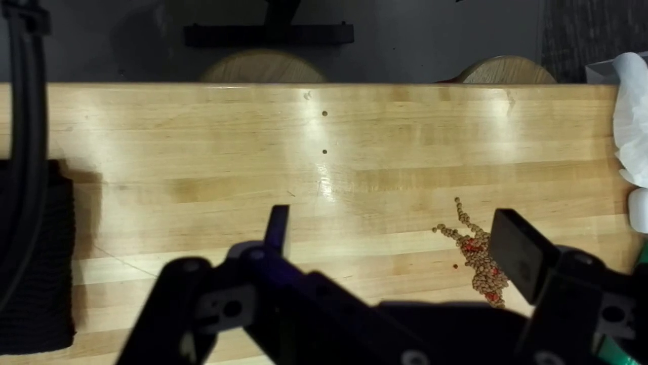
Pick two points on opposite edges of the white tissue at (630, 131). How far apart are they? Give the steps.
Physical span ~ 17.0 cm
Edges: (630, 52), (630, 182)
Apparent span = 182 - 52 = 130 px
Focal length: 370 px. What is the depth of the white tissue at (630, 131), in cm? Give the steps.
Depth = focal length * physical span / apparent span = 370 * 17.0 / 130 = 48.4 cm
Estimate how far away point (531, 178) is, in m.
0.483
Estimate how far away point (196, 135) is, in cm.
39.2
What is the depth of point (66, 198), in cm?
33.9
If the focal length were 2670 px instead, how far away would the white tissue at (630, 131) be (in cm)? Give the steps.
Depth = focal length * physical span / apparent span = 2670 * 17.0 / 130 = 349.2 cm
